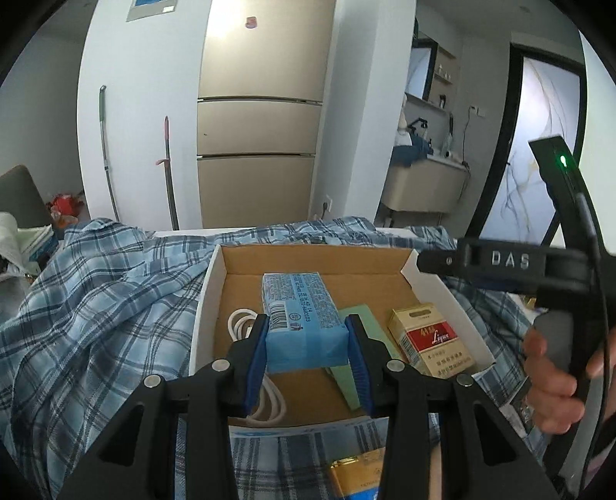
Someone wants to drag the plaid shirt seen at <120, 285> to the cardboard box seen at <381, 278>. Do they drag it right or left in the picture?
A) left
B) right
B) right
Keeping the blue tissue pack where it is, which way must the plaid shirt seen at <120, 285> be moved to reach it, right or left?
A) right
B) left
A) right
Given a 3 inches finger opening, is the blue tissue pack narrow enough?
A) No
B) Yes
B) Yes
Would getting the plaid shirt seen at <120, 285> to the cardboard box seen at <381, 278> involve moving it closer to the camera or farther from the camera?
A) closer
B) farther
B) farther
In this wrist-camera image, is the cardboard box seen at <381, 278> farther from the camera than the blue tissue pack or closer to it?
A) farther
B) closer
A) farther
